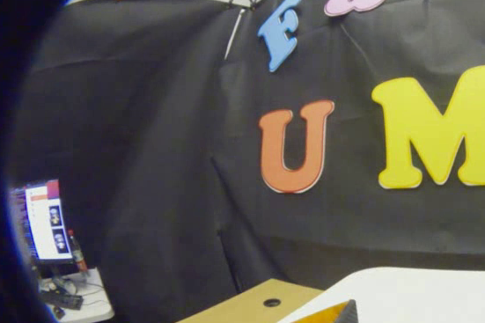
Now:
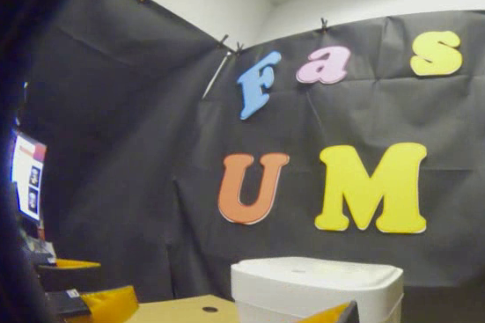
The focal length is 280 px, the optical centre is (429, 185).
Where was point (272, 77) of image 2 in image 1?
[296, 19]
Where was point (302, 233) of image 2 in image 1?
[365, 196]
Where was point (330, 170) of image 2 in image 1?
[388, 111]
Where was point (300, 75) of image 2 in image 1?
[329, 8]
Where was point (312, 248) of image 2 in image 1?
[380, 214]
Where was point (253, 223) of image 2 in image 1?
[305, 190]
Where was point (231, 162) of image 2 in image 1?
[268, 122]
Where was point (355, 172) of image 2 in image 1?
[421, 109]
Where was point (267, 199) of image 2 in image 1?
[316, 158]
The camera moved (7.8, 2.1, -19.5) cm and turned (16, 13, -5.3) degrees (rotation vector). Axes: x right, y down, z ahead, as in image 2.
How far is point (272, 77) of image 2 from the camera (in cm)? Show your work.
Same point in image 1: (296, 19)
Lens distortion: too large to triangulate
Estimated depth ≈ 101.6 cm
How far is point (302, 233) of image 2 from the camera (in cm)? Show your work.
Same point in image 1: (365, 196)
Lens distortion: too large to triangulate
Estimated depth ≈ 81.6 cm
